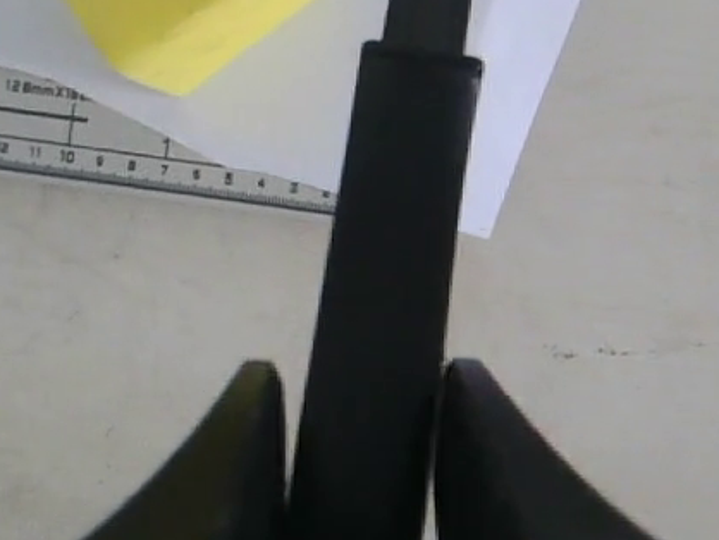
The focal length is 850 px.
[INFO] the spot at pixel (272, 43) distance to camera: 26 cm
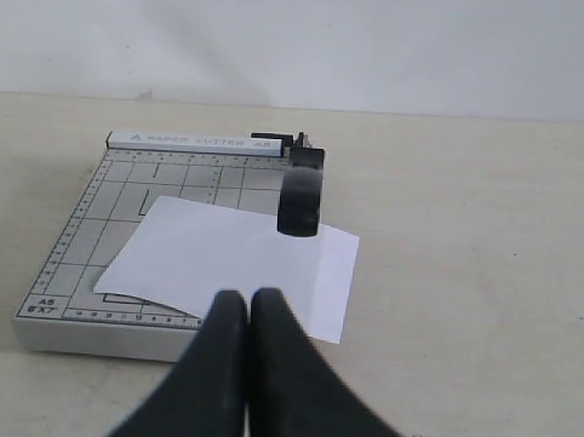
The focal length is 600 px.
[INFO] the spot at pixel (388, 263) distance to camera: 50 cm
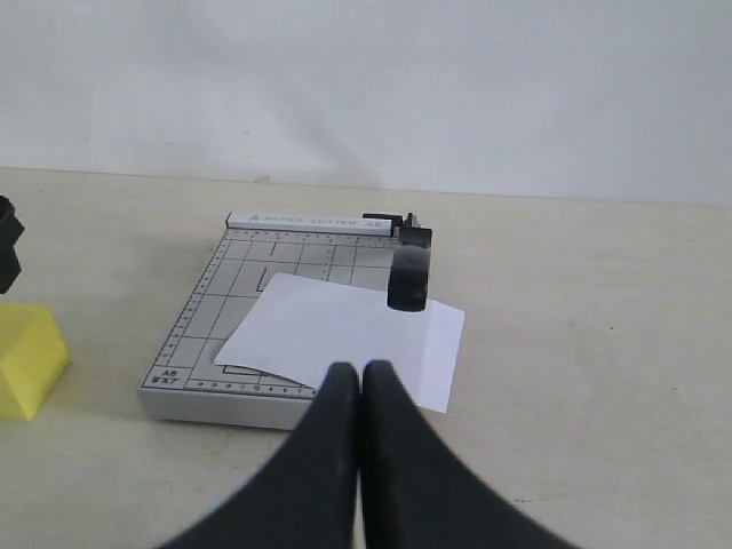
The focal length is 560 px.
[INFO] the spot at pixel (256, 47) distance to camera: 62 cm
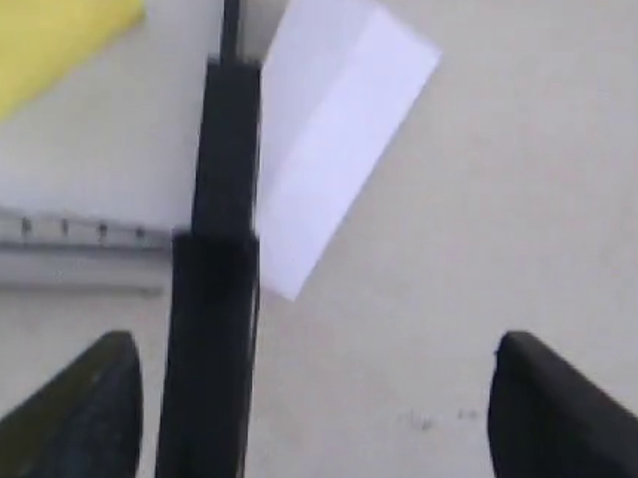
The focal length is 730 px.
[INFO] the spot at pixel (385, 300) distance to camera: 25 cm
